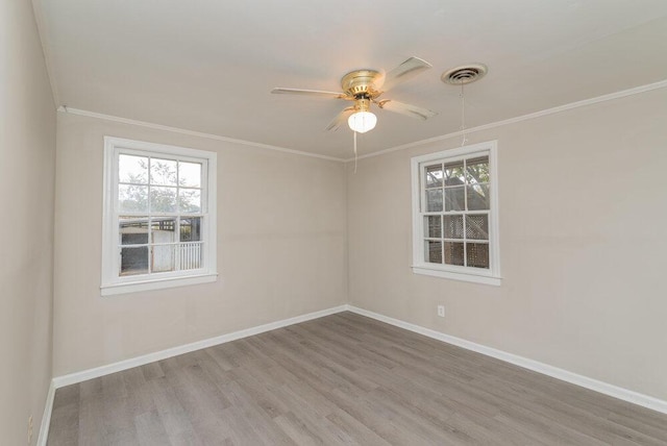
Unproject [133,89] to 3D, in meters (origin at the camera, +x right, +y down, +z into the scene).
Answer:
(-1.56, -1.05, 2.49)

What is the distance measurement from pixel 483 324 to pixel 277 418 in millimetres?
2373

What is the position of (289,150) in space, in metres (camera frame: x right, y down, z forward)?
(-0.62, -1.02, 4.48)

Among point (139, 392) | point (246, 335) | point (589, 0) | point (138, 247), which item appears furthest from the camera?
point (246, 335)

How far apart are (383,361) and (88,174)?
11.3ft

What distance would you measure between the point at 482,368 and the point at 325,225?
9.10 feet

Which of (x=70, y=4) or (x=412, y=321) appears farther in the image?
(x=412, y=321)

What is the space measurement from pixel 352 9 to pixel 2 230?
1761 millimetres

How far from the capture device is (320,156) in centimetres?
486

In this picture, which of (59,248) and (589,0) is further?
(59,248)

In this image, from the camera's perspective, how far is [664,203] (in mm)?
2451

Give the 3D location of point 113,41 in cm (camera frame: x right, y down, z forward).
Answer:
(-128, -106, 186)

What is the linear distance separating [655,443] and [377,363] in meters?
2.05

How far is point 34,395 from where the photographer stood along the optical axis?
76.1 inches

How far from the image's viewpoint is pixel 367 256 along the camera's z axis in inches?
192

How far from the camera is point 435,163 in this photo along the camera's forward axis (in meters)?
4.05

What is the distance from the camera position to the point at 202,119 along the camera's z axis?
126 inches

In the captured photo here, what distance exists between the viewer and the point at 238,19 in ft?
5.47

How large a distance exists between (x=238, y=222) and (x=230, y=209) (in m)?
0.18

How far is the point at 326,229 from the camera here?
16.2ft

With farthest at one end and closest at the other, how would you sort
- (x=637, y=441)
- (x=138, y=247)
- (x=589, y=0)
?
(x=138, y=247) → (x=637, y=441) → (x=589, y=0)

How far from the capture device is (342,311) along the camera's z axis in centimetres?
509

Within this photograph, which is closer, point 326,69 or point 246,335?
point 326,69
